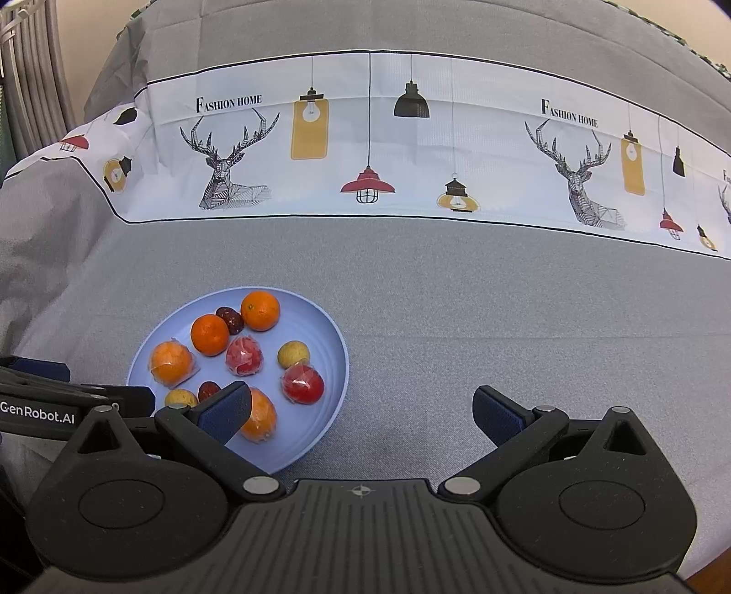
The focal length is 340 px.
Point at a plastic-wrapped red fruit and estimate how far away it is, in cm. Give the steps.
Pixel: (303, 384)
Edge pixels: (287, 369), (318, 400)
Span in the image = sqrt((318 - 287)^2 + (400 - 369)^2) = 44 px
True span: about 3.5 cm
Depth = focal length * true span / span in the image = 340 * 3.5 / 44 = 27.0 cm
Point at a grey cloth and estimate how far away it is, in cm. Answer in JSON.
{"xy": [582, 324], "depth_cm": 32.0}
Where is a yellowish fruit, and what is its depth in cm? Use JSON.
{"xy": [293, 351], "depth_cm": 28.0}
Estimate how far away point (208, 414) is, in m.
0.095
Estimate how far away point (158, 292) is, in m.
0.365
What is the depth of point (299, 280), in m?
0.377
